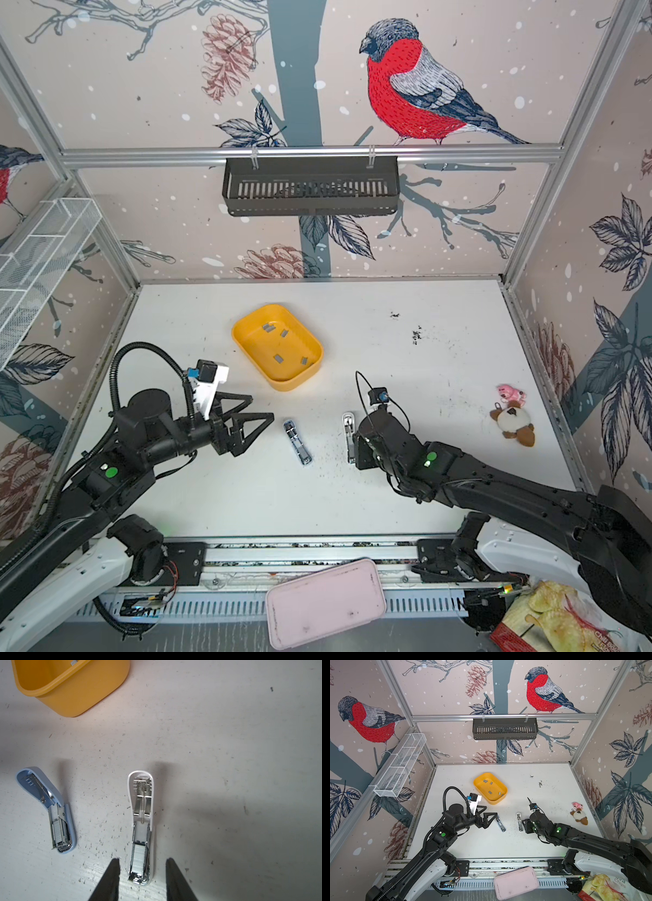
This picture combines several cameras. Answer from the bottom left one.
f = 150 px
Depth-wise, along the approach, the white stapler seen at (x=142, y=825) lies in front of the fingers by 5.7 centimeters.
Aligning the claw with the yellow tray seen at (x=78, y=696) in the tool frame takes 8.6 centimeters left and 9.5 centimeters up.
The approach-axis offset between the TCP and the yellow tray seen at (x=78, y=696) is 17.2 centimeters.
